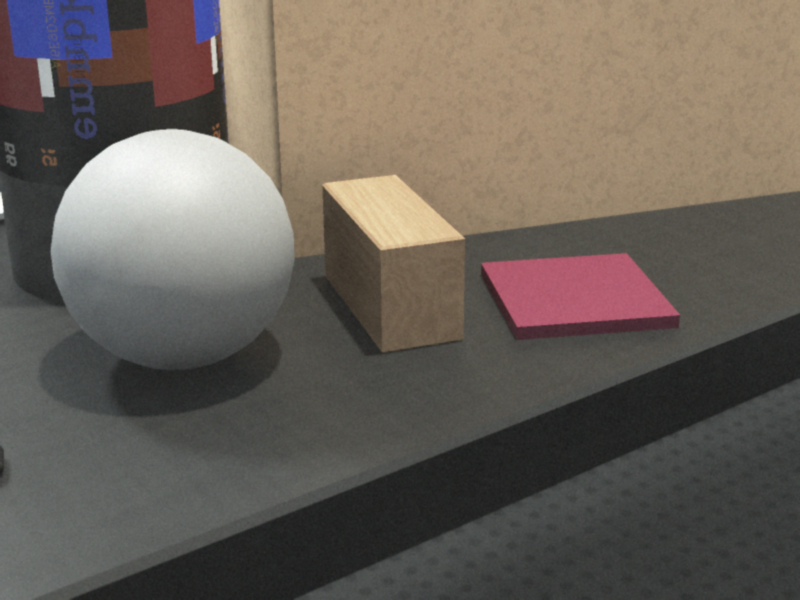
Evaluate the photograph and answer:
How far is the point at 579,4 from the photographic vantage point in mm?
422

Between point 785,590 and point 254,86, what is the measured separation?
3.597ft

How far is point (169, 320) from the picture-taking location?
0.314 meters

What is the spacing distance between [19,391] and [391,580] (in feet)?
3.499

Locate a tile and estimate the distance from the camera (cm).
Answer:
(577,296), 38.1 cm

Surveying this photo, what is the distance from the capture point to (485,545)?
1418mm

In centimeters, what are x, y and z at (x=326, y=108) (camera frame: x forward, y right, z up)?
(40.7, -2.5, 6.4)

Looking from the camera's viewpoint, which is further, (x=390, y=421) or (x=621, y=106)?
(x=621, y=106)

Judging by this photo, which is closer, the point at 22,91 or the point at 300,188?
the point at 22,91

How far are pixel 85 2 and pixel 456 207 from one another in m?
0.151

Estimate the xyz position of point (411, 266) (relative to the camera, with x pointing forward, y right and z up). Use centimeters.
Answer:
(34.7, 0.3, 1.0)

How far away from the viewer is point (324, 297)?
39.3cm

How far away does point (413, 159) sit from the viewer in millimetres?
424

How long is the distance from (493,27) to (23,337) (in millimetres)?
185

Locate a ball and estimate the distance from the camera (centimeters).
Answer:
[172, 249], 30.8 centimeters

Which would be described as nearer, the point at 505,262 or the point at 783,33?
the point at 505,262

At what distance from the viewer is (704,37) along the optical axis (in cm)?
44.3

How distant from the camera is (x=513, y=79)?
1.394ft

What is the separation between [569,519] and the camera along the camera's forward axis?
1.464 metres
